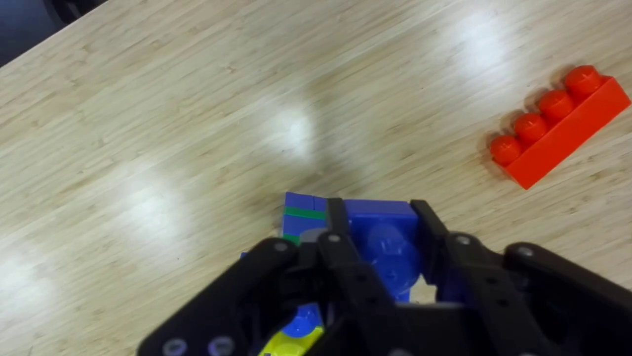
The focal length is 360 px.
Q1. Quick check: how far is the spot at pixel x=350, y=99 from the long blue block @ x=382, y=222 (inches)?
A1. 9.9

Q2. Tell me how far into the scene the long blue block @ x=382, y=222 sits, measured from the camera. Measure in inches.
A2. 5.9

Q3. between the spot at pixel x=466, y=287 and the spot at pixel x=389, y=121 which is further from camera
A3. spot at pixel x=389, y=121

Q4. What distance separates the spot at pixel x=62, y=191 from the camera (inches)?
A4. 15.8

Q5. depth of the spot at pixel x=321, y=104
Measure in inches.
A5. 14.9

Q6. What depth does the camera see the spot at pixel x=240, y=267 at (inches)?
A6. 4.2

Q7. Camera distance of the spot at pixel x=25, y=35 (inches)?
A7. 15.9

